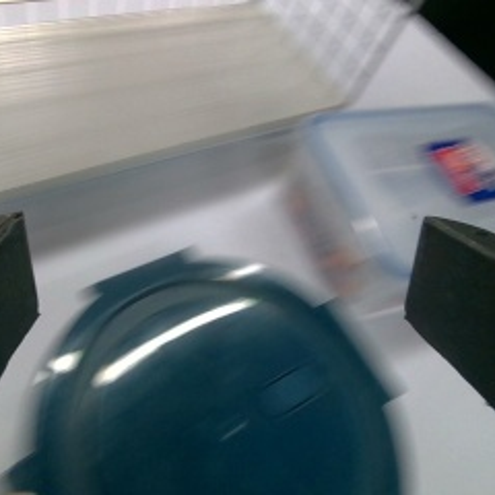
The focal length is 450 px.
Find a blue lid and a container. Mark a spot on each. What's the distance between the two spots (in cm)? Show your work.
Blue lid: at (215, 397), depth ≈ 17.4 cm
Container: at (378, 178), depth ≈ 26.3 cm
Offset across the image ≈ 14.1 cm
Depth offset = 26.3 - 17.4 = 8.9 cm
Straight-line distance = √(offset across the image² + depth offset²) = √(14.1² + 8.9²) = 16.7 cm
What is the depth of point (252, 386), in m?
0.180
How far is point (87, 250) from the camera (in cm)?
27.4
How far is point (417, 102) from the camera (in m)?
0.445
